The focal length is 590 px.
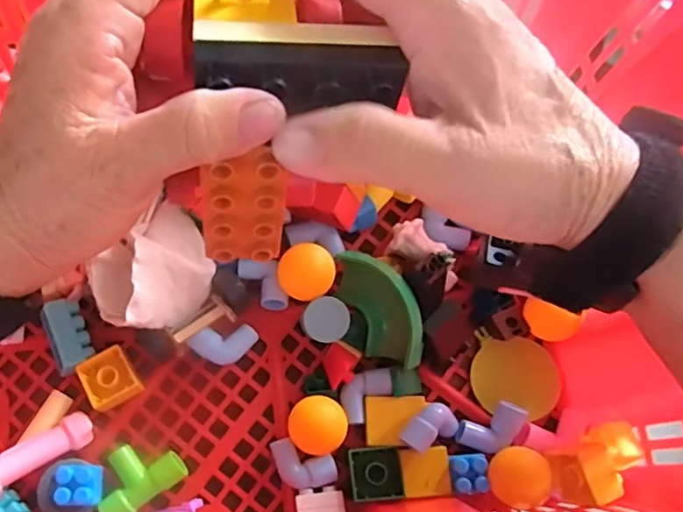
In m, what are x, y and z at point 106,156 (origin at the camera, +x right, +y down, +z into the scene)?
(-0.072, -0.029, 0.175)

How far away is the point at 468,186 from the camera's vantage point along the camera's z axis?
180mm

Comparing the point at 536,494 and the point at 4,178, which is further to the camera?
the point at 536,494

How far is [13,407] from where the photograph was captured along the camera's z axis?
36.3 centimetres

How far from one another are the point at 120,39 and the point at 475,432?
31.3 centimetres

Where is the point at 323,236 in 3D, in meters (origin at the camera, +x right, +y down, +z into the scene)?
(-0.016, -0.011, 0.417)

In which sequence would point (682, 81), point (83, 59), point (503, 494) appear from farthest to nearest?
point (503, 494) > point (682, 81) > point (83, 59)

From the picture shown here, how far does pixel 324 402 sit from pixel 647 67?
0.830 feet

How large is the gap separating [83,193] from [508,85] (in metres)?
0.13

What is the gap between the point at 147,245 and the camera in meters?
0.34

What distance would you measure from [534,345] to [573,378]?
0.104 ft

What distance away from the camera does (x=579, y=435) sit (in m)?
0.38

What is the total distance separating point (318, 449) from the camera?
0.36 metres

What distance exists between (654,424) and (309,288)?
0.713ft

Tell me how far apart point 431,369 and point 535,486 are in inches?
3.76

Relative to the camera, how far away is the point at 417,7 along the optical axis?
18.1cm

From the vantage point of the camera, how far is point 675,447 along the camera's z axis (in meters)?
0.34

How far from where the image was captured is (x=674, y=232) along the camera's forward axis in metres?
0.19

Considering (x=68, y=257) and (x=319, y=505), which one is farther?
(x=319, y=505)

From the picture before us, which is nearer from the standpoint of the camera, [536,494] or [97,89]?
[97,89]

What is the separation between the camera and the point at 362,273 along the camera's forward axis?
0.39 m

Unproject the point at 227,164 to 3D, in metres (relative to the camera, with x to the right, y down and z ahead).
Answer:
(-0.040, -0.030, 0.204)

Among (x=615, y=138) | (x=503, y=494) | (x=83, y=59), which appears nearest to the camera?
(x=83, y=59)
